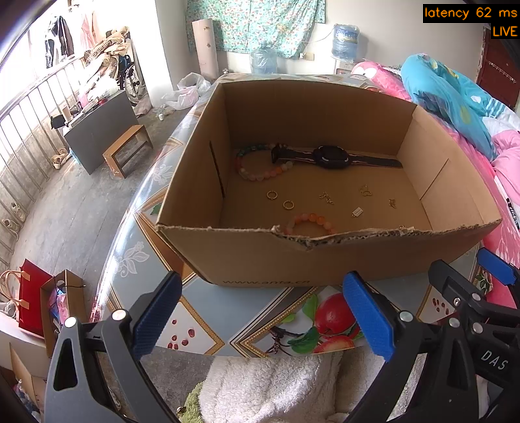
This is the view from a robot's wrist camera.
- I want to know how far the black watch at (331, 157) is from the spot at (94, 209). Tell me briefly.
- Roughly 49in.
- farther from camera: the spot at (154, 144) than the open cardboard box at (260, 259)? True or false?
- true
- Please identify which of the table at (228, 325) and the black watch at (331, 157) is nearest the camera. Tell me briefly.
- The table, I think.
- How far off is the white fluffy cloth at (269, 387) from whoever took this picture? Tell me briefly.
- 6in from the camera.
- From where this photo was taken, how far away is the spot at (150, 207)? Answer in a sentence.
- It's roughly 9in from the lens.
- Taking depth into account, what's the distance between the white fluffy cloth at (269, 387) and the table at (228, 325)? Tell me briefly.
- Approximately 3in.
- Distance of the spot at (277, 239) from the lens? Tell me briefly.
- 4in from the camera.
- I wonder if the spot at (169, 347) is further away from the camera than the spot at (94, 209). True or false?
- false
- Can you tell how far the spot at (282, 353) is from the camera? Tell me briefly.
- 6in, roughly.
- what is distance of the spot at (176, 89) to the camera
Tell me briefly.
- Somewhere near 55in.
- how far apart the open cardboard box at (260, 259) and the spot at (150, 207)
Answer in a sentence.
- The distance is about 8in.
